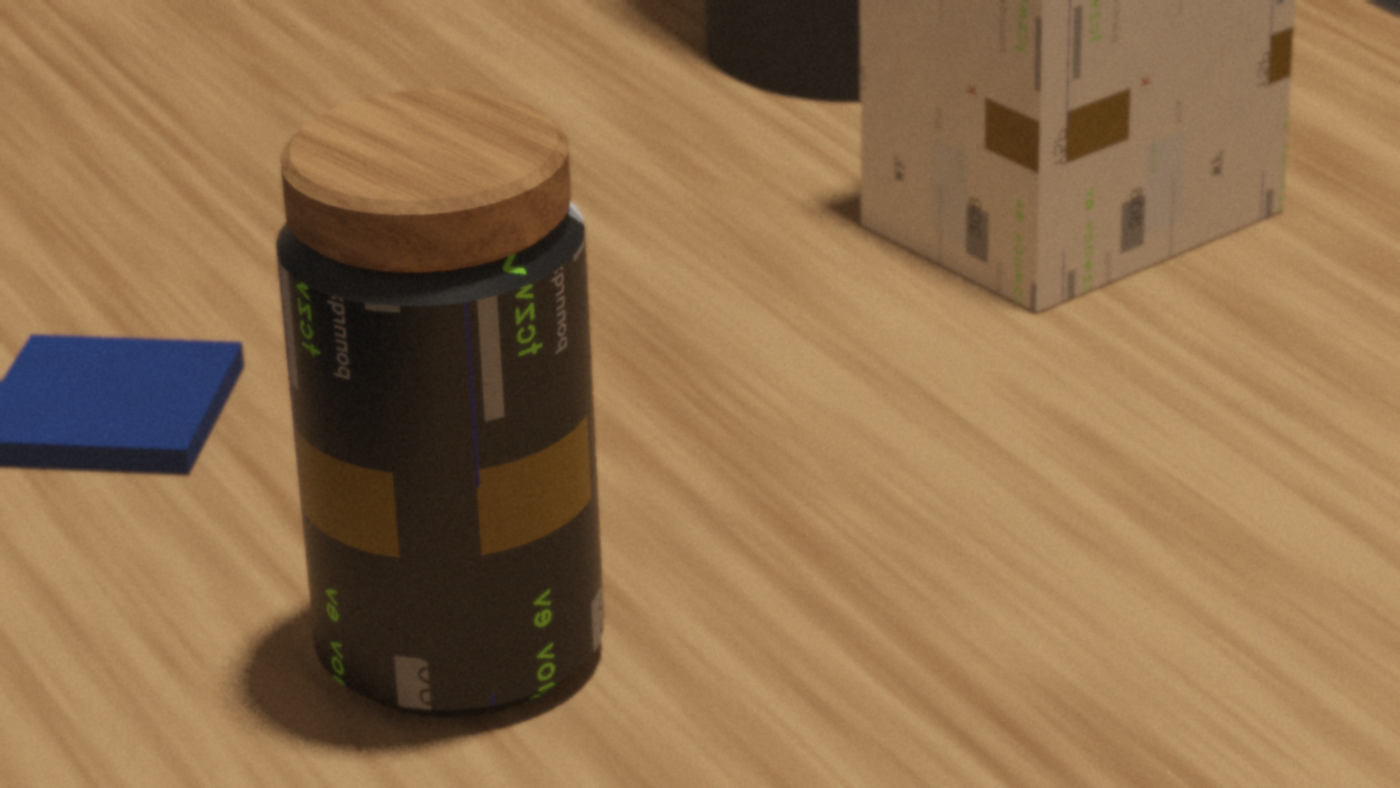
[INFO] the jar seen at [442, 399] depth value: 66.9 centimetres.
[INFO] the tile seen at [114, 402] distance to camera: 81.8 centimetres.
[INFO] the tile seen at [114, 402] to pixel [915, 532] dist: 19.3 centimetres.
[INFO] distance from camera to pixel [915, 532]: 77.0 centimetres.
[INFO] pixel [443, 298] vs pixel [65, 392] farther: Pixel [65, 392].
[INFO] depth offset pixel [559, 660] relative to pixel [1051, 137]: -13.0 centimetres.
